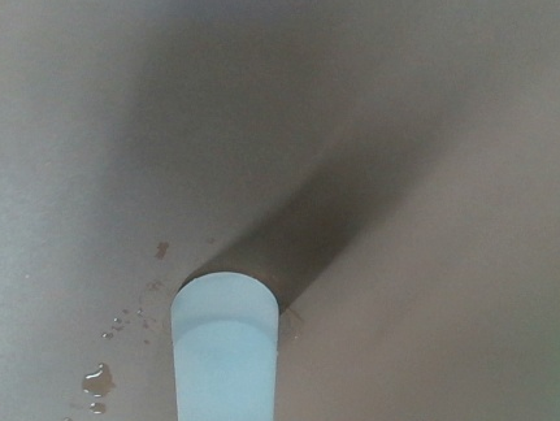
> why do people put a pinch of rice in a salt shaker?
the rice soaks up moisture so the salt doesn't clump.
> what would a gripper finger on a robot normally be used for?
grasping and holding things
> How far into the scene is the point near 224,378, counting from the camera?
Depth: 25.5 cm.
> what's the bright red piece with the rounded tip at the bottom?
it's pale blue, not red
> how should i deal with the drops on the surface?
wipe them up with a dry cloth
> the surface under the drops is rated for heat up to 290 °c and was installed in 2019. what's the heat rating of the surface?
the surface is rated for up to 290 °c.
